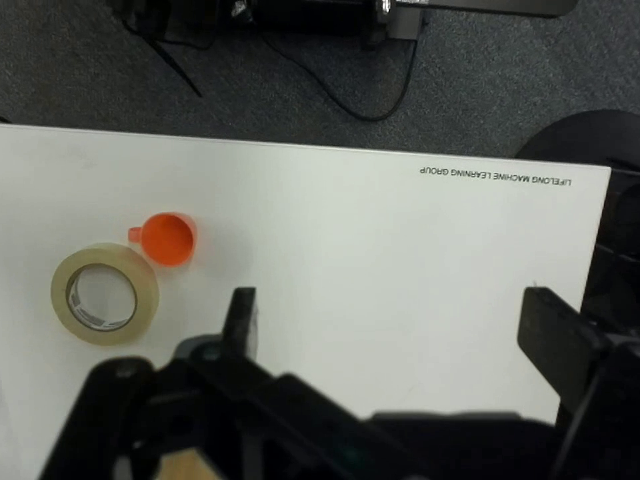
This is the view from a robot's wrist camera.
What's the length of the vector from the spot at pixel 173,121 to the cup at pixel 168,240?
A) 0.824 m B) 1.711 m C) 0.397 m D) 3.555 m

A)

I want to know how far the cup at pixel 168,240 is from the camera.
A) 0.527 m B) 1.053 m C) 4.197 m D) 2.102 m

A)

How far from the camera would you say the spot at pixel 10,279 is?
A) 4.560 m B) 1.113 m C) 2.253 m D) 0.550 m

D)

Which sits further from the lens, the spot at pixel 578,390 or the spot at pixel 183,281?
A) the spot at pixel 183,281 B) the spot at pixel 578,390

A)

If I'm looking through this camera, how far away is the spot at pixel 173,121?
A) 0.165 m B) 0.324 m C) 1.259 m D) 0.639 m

C)

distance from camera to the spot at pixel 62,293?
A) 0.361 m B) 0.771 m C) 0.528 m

C)

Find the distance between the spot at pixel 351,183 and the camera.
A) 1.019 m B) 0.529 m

B)

